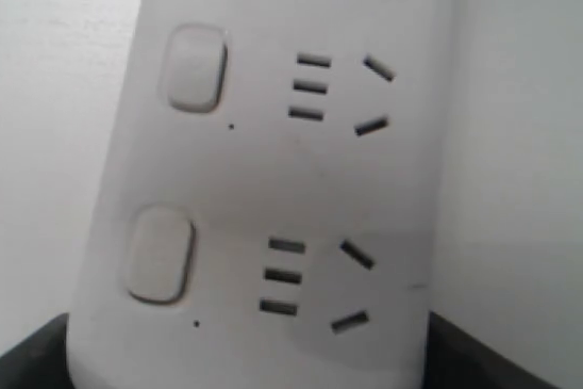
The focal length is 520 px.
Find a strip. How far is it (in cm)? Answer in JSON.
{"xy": [253, 353], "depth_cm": 9.1}
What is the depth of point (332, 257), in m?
0.10
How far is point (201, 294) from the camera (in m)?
0.09
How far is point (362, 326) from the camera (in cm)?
9.5
